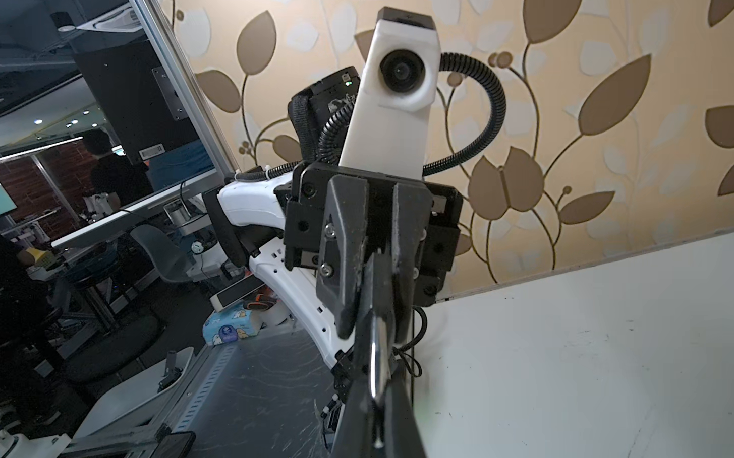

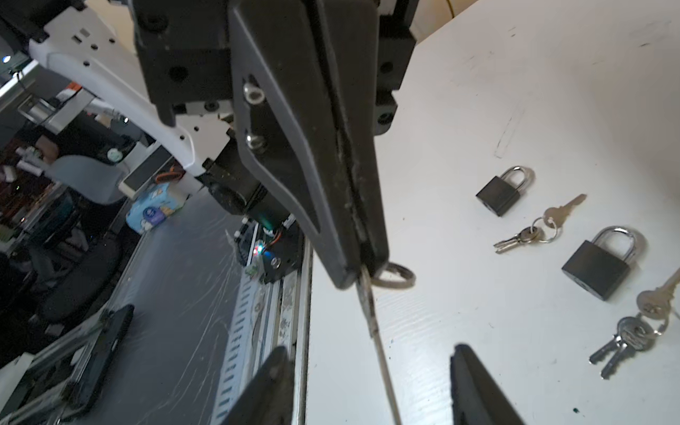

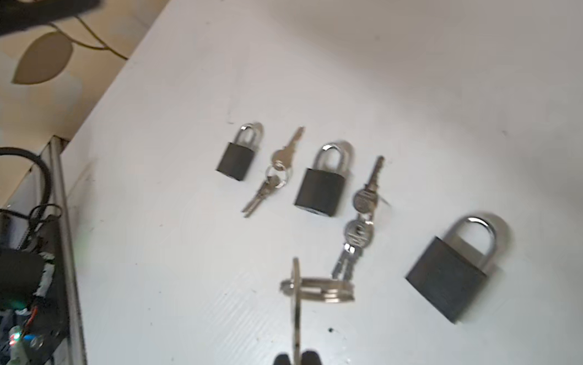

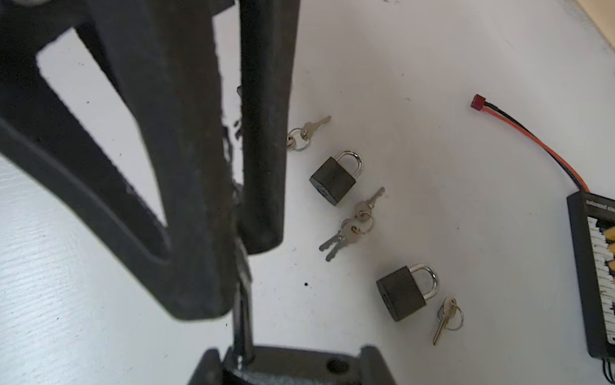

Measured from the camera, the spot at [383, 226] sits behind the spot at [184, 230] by 28.2 cm.
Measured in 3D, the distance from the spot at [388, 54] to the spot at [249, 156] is 37.0 cm.
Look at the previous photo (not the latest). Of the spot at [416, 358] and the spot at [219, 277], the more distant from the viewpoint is the spot at [219, 277].
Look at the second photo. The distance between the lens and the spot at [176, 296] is 65.7 cm.
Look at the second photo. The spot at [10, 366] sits 86.9 cm from the camera.
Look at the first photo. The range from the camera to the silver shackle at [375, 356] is 9.8 cm.
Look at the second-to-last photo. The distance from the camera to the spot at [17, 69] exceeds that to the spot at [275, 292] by 34.3 cm.
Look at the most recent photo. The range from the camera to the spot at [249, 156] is 9.6 cm.
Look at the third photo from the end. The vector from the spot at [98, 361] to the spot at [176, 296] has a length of 16.6 cm.
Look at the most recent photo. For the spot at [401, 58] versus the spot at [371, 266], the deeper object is the spot at [401, 58].
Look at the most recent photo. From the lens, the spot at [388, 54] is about 42.5 cm away.
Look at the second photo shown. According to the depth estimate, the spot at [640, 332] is 21.4 cm from the camera.
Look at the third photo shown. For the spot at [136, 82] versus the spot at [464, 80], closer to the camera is the spot at [464, 80].
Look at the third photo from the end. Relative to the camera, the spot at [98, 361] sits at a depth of 68.0 cm.
